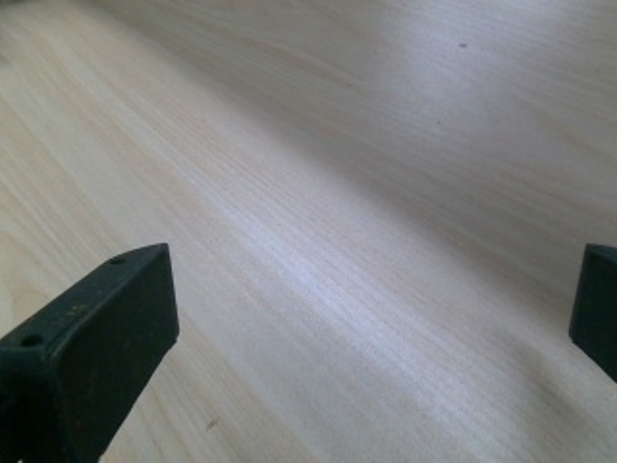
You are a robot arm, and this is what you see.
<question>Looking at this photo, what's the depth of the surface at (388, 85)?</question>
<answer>Around 0.211 meters.</answer>
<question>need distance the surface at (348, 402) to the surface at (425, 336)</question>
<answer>Around 0.033 meters.</answer>
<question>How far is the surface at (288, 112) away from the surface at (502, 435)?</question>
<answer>Around 0.165 meters.</answer>
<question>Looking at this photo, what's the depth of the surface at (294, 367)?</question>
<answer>Around 0.139 meters.</answer>
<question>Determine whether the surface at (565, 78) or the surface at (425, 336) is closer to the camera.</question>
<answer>The surface at (425, 336).</answer>
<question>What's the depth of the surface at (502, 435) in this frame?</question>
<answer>Around 0.117 meters.</answer>
